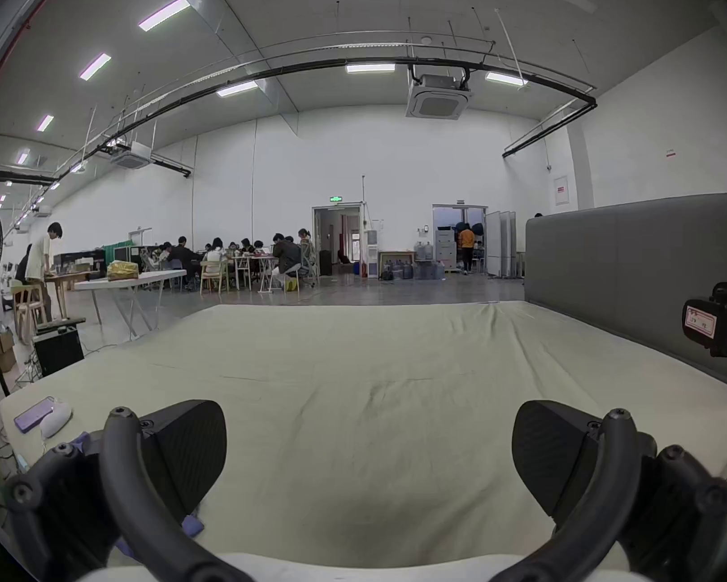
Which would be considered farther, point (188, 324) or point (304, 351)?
point (188, 324)

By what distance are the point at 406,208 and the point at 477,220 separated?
7.659ft

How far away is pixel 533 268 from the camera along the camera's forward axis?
1.26 metres

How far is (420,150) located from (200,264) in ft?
21.45

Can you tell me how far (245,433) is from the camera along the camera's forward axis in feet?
1.30

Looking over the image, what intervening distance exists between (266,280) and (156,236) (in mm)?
5983

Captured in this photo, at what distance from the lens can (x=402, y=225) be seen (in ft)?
22.86

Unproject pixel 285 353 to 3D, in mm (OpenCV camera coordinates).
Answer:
(-251, 205, 791)

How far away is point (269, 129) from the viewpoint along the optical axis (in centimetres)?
660.3

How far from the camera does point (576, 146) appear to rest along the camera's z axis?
4951mm

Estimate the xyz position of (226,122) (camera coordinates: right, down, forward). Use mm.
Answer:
(-4496, -5406, 6330)

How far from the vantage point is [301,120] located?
6.54 m

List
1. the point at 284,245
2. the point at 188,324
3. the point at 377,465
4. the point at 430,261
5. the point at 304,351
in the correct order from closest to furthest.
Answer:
the point at 377,465 < the point at 304,351 < the point at 188,324 < the point at 284,245 < the point at 430,261

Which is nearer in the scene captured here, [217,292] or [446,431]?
[446,431]

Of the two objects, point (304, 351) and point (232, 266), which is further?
point (232, 266)

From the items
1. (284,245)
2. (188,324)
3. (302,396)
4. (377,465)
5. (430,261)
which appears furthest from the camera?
(430,261)

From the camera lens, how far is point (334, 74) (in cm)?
482.8

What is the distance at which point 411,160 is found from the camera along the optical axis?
262.37 inches

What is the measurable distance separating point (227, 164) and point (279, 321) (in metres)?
8.08

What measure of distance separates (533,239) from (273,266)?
489.1 centimetres

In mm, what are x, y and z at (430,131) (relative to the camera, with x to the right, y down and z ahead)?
(1996, -4744, 6463)

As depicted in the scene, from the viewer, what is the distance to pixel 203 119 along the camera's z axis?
5.76 m

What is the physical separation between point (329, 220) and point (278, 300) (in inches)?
160.70
